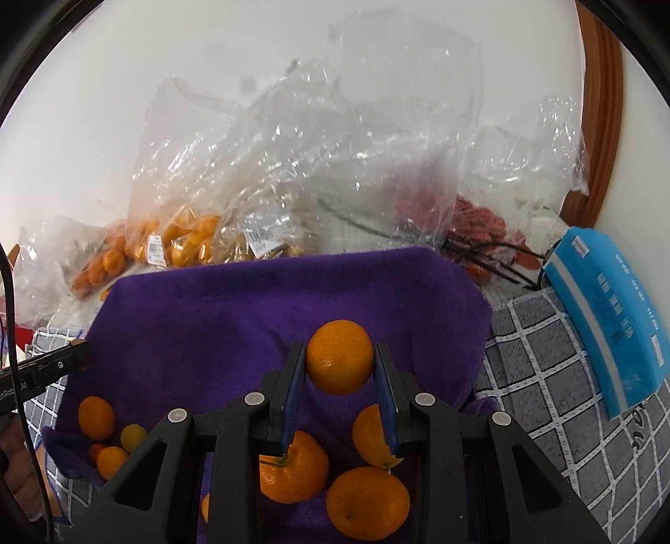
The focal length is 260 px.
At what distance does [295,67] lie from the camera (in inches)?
8.42

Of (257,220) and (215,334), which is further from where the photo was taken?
(257,220)

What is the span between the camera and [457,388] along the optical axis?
0.398 feet

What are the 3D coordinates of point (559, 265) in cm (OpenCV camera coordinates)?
(19.0, -1.7, 16.3)

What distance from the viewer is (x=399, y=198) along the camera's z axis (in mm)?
188

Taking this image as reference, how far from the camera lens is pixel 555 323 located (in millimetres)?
152

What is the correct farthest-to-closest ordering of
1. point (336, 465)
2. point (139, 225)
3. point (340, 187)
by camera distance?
point (139, 225) > point (340, 187) > point (336, 465)

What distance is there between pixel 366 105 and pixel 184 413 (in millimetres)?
190

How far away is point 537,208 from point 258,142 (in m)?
0.356

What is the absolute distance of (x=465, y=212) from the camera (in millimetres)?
234

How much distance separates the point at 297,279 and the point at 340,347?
108 millimetres

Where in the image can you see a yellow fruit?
(133, 437)

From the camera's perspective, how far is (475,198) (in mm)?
247

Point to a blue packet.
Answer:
(611, 317)

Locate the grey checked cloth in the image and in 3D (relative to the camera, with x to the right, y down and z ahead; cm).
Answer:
[544,397], at (14.2, 7.8, 12.5)

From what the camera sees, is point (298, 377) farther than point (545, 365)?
No

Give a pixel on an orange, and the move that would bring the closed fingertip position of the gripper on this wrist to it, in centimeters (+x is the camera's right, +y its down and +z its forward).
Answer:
(339, 362), offset (-0.1, -0.5, -2.6)

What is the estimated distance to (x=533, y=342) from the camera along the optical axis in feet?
0.503

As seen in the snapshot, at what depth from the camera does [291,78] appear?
0.215 metres

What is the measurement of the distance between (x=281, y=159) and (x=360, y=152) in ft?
0.243

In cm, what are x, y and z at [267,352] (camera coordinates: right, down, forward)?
(-5.3, 4.9, 17.8)
